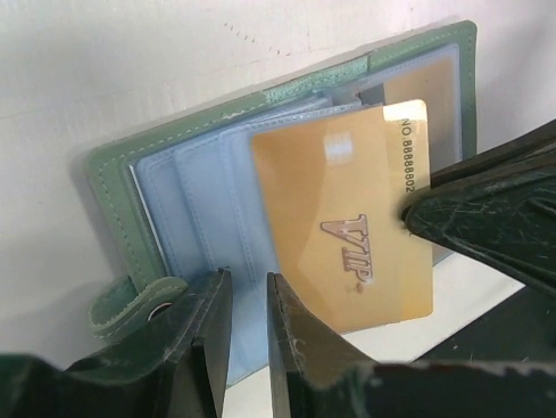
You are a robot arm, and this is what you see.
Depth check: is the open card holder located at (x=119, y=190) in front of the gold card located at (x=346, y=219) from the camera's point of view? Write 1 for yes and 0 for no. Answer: 1
